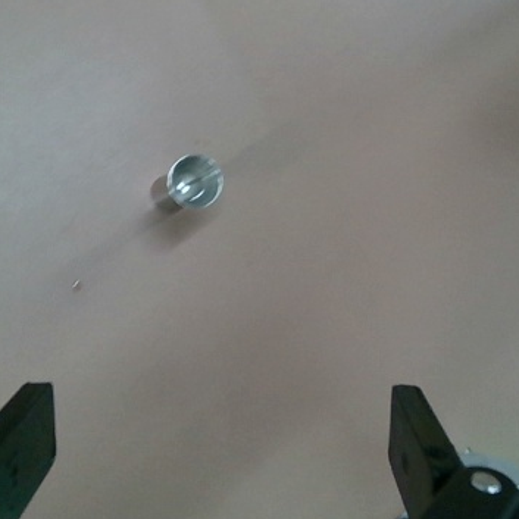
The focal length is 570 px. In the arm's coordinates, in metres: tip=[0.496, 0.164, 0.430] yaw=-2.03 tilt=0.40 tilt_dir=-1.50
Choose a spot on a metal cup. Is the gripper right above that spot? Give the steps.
Metal cup: pixel (191, 187)
Where the gripper would land: (103, 288)
Offset right in the picture ≈ 0.069 m
Offset up in the picture ≈ 0.095 m
Picture right, in the arm's axes = (cos(yaw), sin(yaw)) = (cos(-2.03), sin(-2.03)) = (-0.443, -0.896)
Picture up, in the arm's axes = (-sin(yaw), cos(yaw)) = (0.896, -0.443)
Move = offset right * picture right + offset up * picture up = 0.069 * (-0.443, -0.896) + 0.095 * (0.896, -0.443) = (0.055, -0.104) m
Target = tip + move = (0.496, 0.164) + (0.055, -0.104) = (0.551, 0.060) m
Distance to move = sqrt(0.055^2 + (-0.104)^2) = 0.118 m
Lined up (within 0.02 m)? 0.118 >= 0.02, so no
